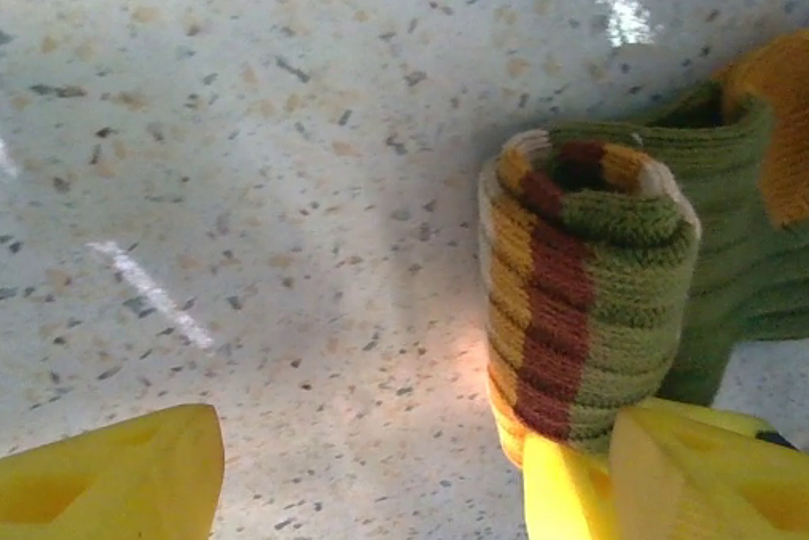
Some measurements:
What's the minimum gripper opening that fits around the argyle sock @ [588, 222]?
~3.5cm
